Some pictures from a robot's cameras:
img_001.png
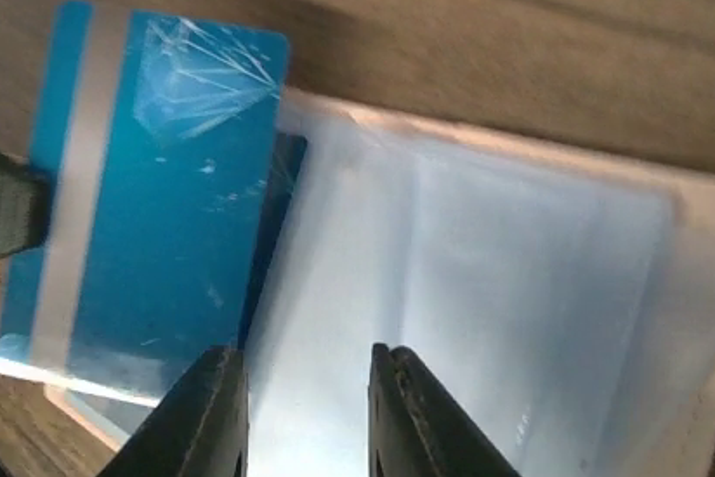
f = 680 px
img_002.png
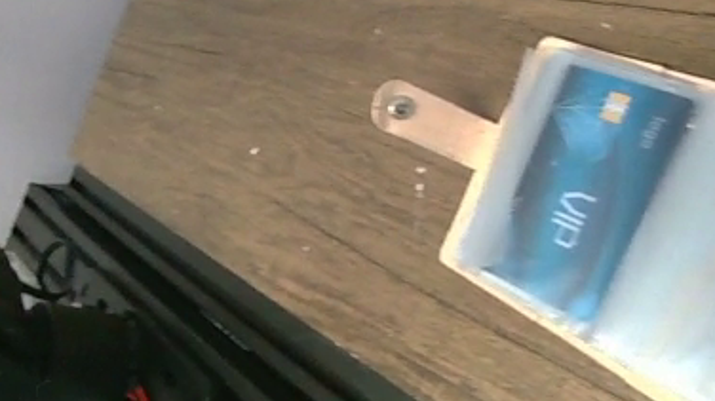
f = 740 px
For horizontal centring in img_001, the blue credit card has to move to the right.
